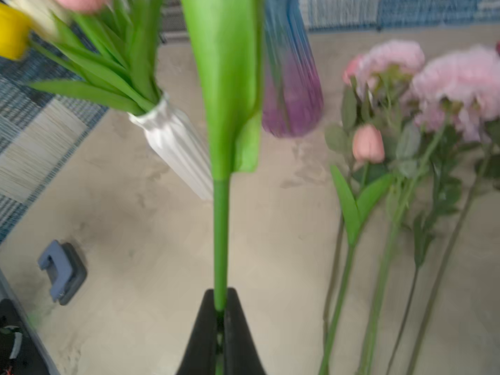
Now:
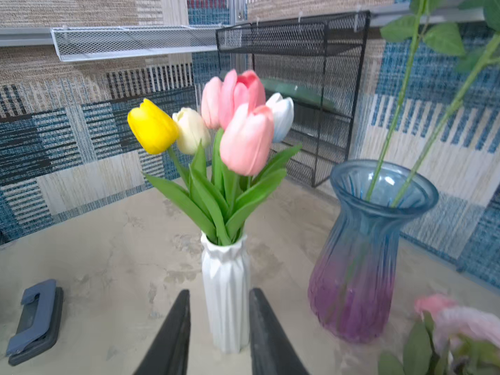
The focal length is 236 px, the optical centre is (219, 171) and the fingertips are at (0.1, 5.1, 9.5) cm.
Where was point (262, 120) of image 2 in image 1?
out of view
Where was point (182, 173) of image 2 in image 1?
[62, 61]
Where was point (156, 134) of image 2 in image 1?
out of view
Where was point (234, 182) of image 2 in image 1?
[103, 31]
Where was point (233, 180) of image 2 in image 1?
[100, 30]
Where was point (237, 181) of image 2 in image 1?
[105, 28]
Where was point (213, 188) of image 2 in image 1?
[102, 59]
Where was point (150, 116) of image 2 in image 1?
out of view
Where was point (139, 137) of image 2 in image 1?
out of view
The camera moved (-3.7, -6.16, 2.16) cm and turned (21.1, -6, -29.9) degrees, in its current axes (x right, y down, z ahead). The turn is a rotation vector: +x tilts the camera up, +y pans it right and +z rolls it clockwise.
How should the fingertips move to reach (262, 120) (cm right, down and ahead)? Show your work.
Match in image 1: out of view, so can't triangulate
Estimated depth ≈ 14.5 cm
Right of the camera = (x − centre x) × depth / focal length = (262 − 219) × 14.5 / 236 = 2.6 cm
Down from the camera = (y − centre y) × depth / focal length = (120 − 171) × 14.5 / 236 = -3.1 cm
From the fingertips = (right, down, depth) − fingertips = (2.6, -3.1, 14.5) − (0.1, 5.1, 9.5) = (2.5, -8.2, 5.0) cm
Between the fingers? no
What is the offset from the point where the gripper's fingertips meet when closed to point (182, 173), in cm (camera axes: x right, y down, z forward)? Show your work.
Match in image 1: (62, 61)
Lens distortion: small, but non-square pixels can throw off triangulation
Estimated depth ≈ 23.7 cm
Right of the camera = (x − centre x) × depth / focal length = (182 − 219) × 23.7 / 236 = -3.7 cm
Down from the camera = (y − centre y) × depth / focal length = (173 − 171) × 23.7 / 236 = 0.2 cm
From the fingertips = (right, down, depth) − fingertips = (-3.7, 0.2, 23.7) − (0.1, 5.1, 9.5) = (-3.8, -4.9, 14.2) cm
Between the fingers? no
